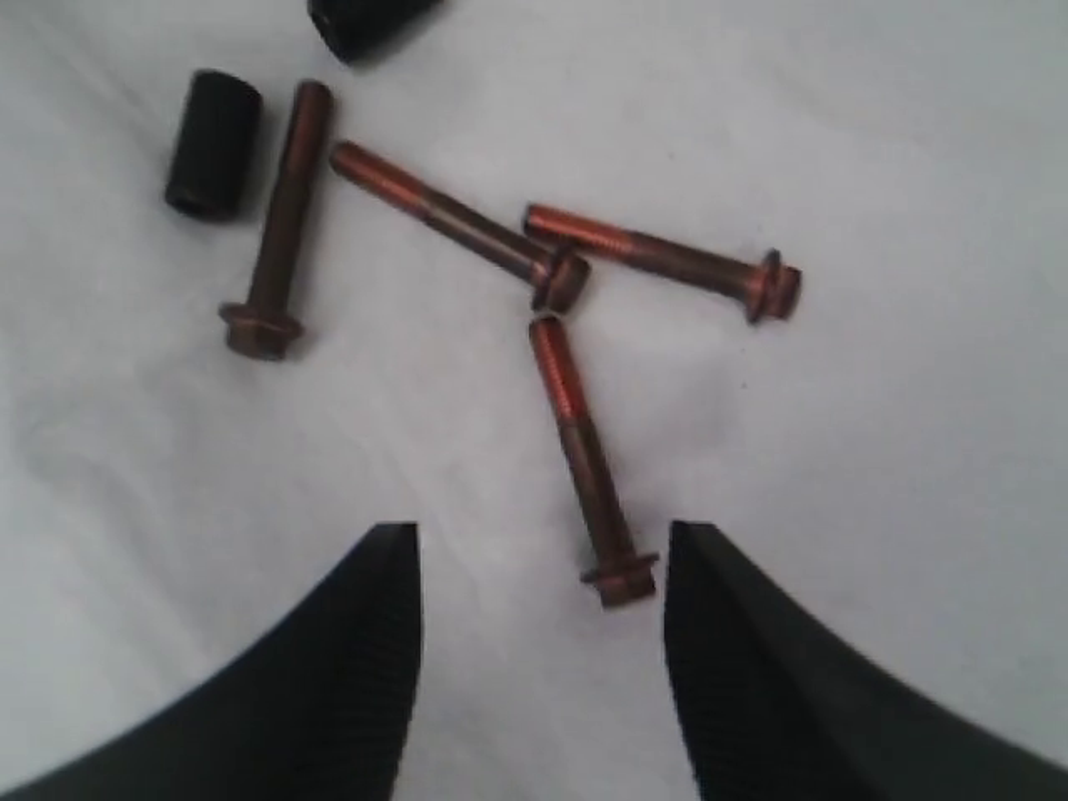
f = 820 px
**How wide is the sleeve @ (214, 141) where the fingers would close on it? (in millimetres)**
17 mm

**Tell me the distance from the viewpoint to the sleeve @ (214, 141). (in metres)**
0.183 m

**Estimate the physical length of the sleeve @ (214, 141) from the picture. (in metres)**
0.033 m

